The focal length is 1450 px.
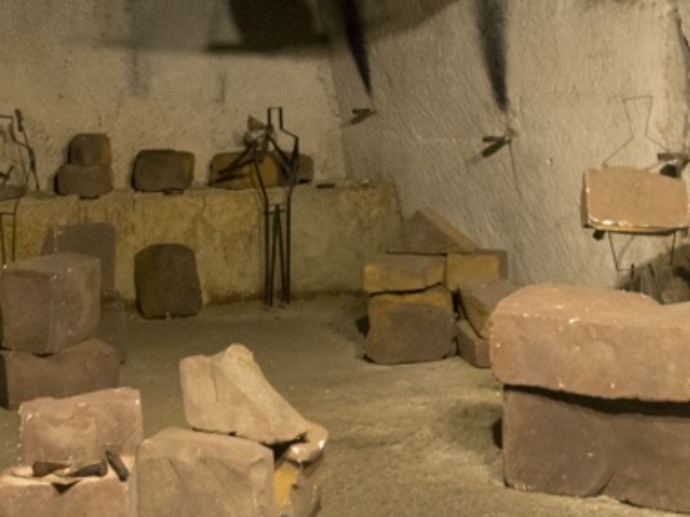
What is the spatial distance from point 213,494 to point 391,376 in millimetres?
2938

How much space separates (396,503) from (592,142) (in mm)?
2602

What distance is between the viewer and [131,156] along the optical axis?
989cm

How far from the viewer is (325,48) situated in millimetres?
10074

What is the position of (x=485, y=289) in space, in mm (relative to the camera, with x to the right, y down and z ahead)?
(714, 153, 7451)

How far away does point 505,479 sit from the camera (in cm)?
541

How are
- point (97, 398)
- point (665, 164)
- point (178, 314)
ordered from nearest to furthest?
point (97, 398)
point (665, 164)
point (178, 314)

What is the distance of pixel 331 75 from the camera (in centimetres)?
1011

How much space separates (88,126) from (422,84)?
242cm

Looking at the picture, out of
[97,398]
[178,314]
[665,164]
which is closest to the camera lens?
[97,398]

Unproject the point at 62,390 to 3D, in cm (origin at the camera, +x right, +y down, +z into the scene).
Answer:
(-129, 60, 667)

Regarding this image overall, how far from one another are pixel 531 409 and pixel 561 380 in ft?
0.78

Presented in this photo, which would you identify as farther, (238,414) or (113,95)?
(113,95)

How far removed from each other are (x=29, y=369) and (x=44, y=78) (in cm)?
354

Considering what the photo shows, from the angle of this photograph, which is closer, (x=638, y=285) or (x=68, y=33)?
(x=638, y=285)

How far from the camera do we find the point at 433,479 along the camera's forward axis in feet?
18.1

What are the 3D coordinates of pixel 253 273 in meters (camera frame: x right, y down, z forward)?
(-0.60, 0.09, 9.54)

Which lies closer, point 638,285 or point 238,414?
point 238,414

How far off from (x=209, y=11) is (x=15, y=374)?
4.01 m

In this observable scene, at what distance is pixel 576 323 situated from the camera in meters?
5.02

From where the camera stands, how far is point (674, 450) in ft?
16.5

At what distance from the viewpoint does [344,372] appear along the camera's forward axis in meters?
7.48

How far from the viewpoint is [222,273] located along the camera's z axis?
9454 millimetres
